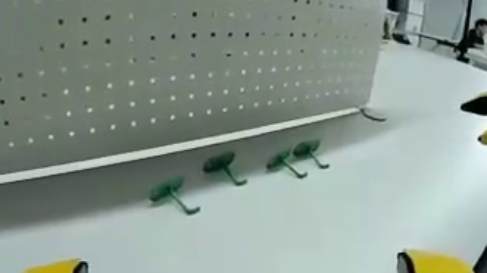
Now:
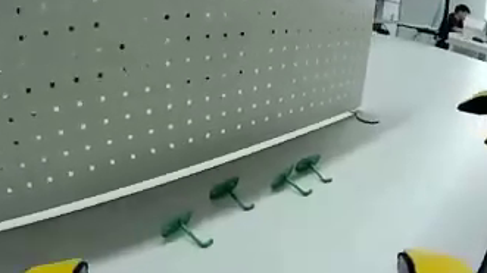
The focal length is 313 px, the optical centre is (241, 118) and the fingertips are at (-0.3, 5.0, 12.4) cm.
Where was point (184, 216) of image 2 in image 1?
[175, 183]
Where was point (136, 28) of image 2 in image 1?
[143, 1]
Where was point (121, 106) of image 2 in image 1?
[126, 72]
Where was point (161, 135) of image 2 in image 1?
[162, 106]
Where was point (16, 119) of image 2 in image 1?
[24, 75]
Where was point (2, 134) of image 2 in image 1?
[10, 88]
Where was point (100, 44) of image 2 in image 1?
[109, 13]
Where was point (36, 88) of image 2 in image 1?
[45, 48]
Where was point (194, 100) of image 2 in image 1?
[197, 75]
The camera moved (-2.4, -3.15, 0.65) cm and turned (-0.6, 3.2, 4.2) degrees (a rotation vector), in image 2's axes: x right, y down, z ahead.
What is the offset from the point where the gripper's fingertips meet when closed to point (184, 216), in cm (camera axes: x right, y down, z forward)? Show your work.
Same point in image 1: (175, 183)
Lens distortion: too large to triangulate
Depth ~ 31.7 cm
Right of the camera ~ -6.0 cm
Down from the camera ~ 10.5 cm
From the fingertips = (right, down, depth) - fingertips = (-6.0, 10.5, 31.7) - (-0.3, 5.0, 12.4) = (-5.7, 5.5, 19.3) cm
Would closing now pinch that exact spot? no
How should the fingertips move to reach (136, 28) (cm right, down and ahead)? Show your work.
Same point in image 1: (143, 1)
Lens distortion: too large to triangulate
Depth ~ 30.1 cm
Right of the camera ~ -10.9 cm
Down from the camera ~ -9.3 cm
From the fingertips = (right, down, depth) - fingertips = (-10.9, -9.3, 30.1) - (-0.3, 5.0, 12.4) = (-10.6, -14.3, 17.7) cm
Would closing now pinch that exact spot? no
